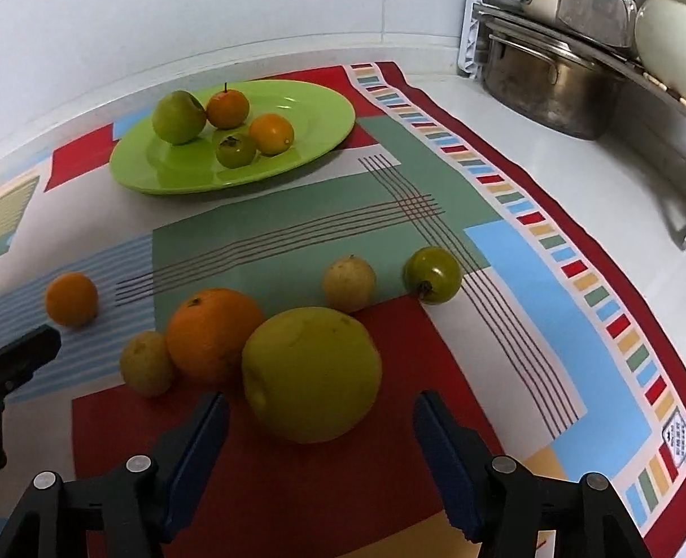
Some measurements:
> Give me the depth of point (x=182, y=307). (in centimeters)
13.2 cm.
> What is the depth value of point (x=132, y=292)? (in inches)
6.9 in.
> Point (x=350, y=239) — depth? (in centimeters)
20.3 cm.
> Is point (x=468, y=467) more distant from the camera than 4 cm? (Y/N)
Y.
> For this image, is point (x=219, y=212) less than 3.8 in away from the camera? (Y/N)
N.
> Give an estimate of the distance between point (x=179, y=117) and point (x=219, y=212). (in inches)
4.6 in.
